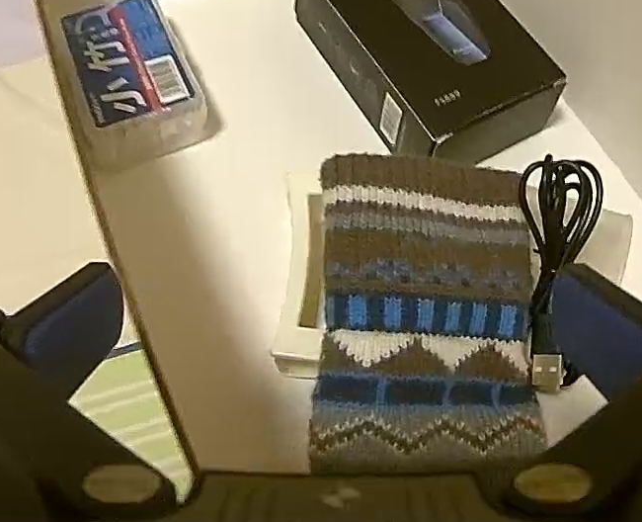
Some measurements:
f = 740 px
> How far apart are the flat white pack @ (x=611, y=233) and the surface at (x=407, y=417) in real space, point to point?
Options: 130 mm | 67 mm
130 mm
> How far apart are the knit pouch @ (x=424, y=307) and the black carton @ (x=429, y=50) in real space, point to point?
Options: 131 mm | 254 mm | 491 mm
131 mm
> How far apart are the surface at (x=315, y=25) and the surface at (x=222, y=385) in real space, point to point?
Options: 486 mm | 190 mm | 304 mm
190 mm
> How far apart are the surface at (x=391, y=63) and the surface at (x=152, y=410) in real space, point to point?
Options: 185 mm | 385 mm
185 mm
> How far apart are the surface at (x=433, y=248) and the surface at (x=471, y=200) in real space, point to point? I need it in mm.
30 mm
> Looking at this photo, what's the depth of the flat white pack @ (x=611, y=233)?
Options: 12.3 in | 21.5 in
12.3 in
